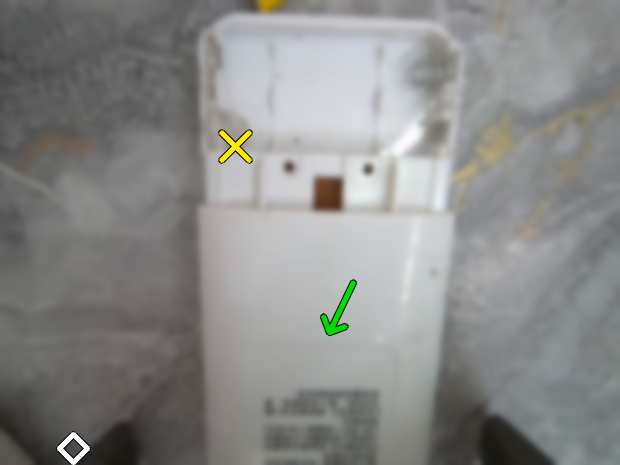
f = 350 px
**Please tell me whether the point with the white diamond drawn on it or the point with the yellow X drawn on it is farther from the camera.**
That would be the point with the white diamond drawn on it.

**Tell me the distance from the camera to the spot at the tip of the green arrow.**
It's 2.9 inches away.

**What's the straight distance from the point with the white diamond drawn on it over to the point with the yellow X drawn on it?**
Just about 3.6 inches.

